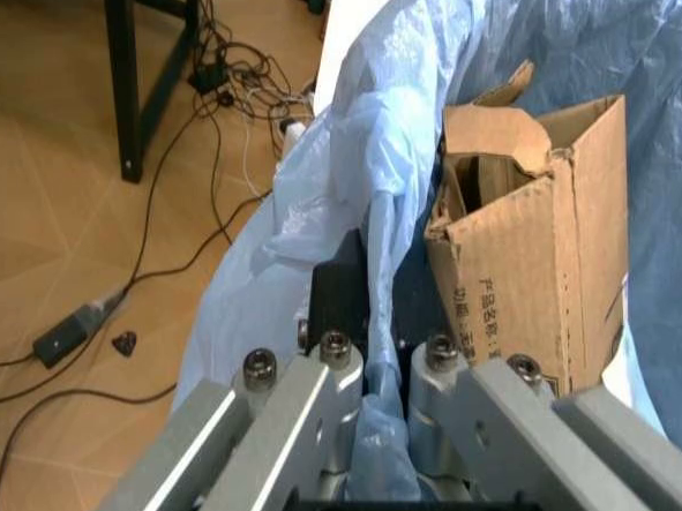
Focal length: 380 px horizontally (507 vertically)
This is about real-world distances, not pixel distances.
Euclidean the spot at pixel [223, 219]–the spot at pixel [212, 74] = 62.3 centimeters
Euclidean the spot at pixel [149, 273]–the spot at pixel [89, 287] = 14.6 centimeters
Euclidean the spot at pixel [171, 291]–the spot at pixel [232, 180] = 41.1 centimeters
